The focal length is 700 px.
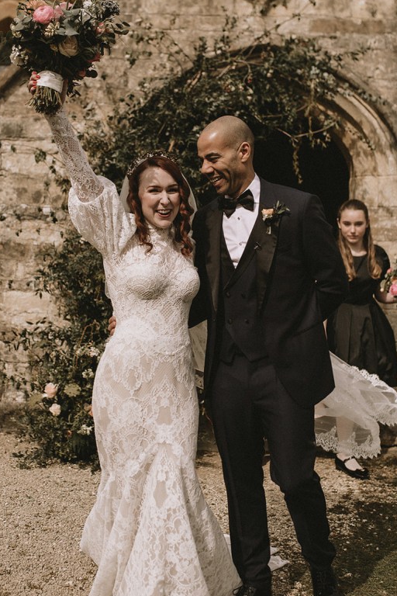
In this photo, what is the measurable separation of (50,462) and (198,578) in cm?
280

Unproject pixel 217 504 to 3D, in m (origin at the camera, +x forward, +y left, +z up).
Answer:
(4.91, -0.13, -1.43)

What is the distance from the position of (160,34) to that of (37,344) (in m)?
2.94

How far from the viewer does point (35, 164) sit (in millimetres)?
6249

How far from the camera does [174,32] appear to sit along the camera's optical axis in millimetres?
6218

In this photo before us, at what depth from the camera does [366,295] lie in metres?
5.83

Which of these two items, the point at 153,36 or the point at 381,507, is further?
the point at 153,36

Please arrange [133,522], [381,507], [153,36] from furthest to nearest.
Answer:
[153,36] > [381,507] > [133,522]

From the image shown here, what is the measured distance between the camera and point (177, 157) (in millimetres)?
6002

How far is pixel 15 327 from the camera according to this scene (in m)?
6.33

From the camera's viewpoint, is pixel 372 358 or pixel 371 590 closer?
pixel 371 590

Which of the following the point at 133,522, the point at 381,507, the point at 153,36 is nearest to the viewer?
the point at 133,522

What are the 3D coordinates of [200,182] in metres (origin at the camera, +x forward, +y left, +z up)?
(6.13, -0.02, 1.01)

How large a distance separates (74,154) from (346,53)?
12.9 ft

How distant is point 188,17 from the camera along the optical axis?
6.24 metres

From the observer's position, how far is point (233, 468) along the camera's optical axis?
3530 mm

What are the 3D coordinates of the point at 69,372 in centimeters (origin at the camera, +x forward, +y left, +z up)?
(590, 109, -63)

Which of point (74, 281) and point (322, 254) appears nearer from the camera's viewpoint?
point (322, 254)

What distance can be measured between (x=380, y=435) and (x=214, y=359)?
11.3 feet

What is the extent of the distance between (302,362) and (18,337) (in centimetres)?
363

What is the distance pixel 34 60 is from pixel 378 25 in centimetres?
431

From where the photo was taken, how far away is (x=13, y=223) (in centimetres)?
626

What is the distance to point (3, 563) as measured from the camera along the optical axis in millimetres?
3971
